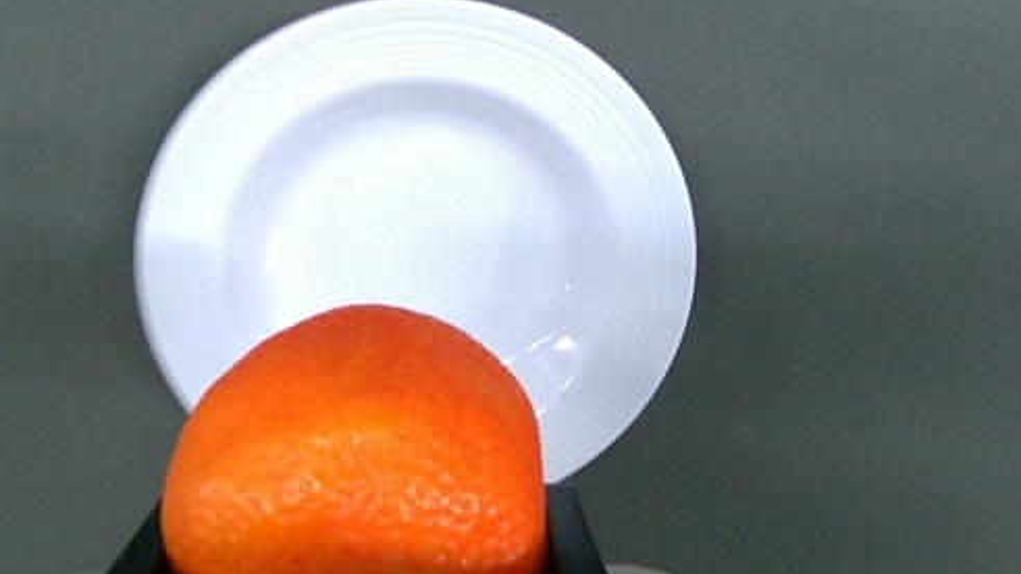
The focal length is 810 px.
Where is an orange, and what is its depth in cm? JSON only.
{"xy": [354, 498], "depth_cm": 11.7}
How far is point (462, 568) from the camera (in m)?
0.120
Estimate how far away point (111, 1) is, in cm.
31.7
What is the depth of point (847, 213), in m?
0.355
